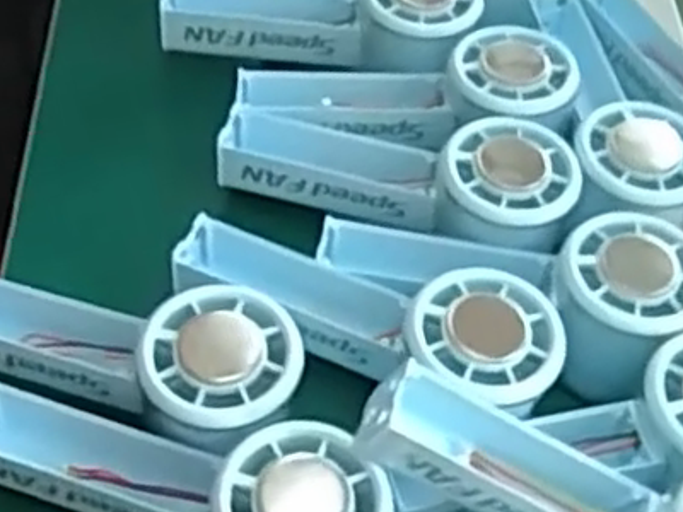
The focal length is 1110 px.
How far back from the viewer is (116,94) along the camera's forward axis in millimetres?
660

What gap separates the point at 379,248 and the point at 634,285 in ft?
0.339

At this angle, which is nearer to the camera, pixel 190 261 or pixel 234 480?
pixel 234 480

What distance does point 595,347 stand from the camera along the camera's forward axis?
42.3cm

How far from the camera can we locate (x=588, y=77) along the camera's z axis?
21.96 inches

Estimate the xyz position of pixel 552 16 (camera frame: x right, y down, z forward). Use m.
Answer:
(0.106, -0.121, 0.558)

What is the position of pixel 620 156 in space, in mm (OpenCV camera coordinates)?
(118, -42, 472)

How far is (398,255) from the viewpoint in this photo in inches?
18.10

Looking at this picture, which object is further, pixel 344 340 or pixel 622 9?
pixel 622 9

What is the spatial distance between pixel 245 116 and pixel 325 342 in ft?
0.389

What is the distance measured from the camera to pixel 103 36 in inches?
25.02

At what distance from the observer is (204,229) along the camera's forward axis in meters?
0.449

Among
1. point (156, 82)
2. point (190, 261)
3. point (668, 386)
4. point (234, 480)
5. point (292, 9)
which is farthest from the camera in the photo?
point (156, 82)

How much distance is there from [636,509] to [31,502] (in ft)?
0.687

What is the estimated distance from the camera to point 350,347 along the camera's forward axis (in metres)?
0.426

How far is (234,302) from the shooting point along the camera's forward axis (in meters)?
0.403

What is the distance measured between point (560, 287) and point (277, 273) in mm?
112

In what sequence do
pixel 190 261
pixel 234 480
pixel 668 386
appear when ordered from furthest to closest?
pixel 190 261 → pixel 668 386 → pixel 234 480

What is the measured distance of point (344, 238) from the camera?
46.2 cm

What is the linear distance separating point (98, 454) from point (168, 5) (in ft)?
0.773

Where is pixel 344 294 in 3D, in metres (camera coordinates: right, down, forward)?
(0.001, 0.015, 0.444)

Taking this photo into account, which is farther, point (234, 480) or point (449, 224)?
point (449, 224)

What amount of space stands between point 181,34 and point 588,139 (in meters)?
0.202
